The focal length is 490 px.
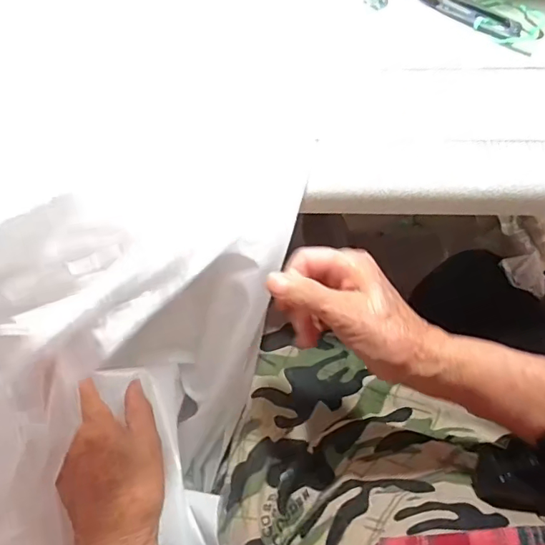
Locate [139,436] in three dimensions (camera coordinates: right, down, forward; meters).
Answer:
(-0.091, 0.112, 0.341)

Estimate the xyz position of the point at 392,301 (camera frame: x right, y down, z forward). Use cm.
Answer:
(7.8, 1.9, 31.6)

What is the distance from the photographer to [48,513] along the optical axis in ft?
0.98

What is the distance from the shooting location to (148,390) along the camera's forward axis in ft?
1.31

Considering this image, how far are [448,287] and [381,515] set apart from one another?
31.1 cm

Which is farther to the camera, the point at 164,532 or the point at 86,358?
the point at 164,532

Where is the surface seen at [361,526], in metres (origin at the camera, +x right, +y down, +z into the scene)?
(0.061, 0.172, 0.334)

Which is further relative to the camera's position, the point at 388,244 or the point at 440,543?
the point at 388,244

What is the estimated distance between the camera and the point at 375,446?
40.6cm

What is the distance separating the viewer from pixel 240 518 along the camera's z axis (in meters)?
0.40

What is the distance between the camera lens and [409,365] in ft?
1.01

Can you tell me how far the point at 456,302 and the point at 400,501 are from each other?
29.3 centimetres

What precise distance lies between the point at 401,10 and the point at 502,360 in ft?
0.95

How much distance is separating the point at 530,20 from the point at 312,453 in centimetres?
39.5

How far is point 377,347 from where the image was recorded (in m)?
0.31

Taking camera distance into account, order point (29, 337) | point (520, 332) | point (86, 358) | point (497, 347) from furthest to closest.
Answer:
point (520, 332), point (497, 347), point (86, 358), point (29, 337)

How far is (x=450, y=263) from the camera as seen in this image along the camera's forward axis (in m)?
0.56

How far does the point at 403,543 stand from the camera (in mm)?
279

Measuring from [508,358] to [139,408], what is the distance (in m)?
0.26

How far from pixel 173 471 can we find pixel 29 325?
229 mm

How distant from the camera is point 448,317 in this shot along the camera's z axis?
58.2 centimetres

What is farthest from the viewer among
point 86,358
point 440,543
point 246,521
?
point 246,521

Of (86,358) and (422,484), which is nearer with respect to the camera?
(86,358)
